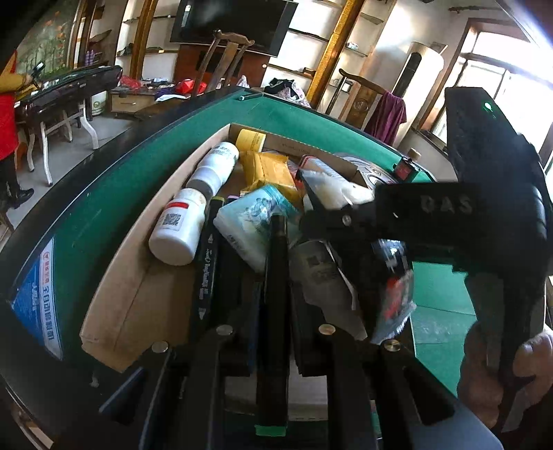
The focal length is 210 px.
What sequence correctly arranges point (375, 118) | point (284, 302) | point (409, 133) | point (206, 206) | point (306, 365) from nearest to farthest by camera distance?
point (306, 365), point (284, 302), point (206, 206), point (375, 118), point (409, 133)

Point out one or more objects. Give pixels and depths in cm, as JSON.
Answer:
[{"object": "black marker", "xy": [207, 256], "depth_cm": 13.5}, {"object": "black pen-like stick", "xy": [277, 312], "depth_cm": 9.7}, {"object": "yellow packet", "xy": [269, 170], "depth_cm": 20.7}, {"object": "cardboard box", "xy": [118, 304], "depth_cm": 9.6}]

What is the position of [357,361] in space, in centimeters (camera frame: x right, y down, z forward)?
(2.6, 4.1, 5.5)

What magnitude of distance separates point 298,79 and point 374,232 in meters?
2.33

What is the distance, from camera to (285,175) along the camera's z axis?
0.21 m

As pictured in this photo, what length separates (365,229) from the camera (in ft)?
0.33

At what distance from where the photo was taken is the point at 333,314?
0.380 ft

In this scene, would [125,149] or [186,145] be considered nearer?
[125,149]

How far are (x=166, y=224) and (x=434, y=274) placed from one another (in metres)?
0.34

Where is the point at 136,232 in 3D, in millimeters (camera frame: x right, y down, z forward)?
(-89, 0, 114)

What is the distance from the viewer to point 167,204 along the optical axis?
14.4 centimetres

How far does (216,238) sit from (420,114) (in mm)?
2362

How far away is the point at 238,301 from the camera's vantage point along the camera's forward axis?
125 millimetres

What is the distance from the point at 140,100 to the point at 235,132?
2263 mm

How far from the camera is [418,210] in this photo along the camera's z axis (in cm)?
6.2

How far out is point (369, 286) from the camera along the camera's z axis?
11.1cm

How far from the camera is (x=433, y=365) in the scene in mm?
144

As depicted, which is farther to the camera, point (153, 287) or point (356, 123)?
point (356, 123)
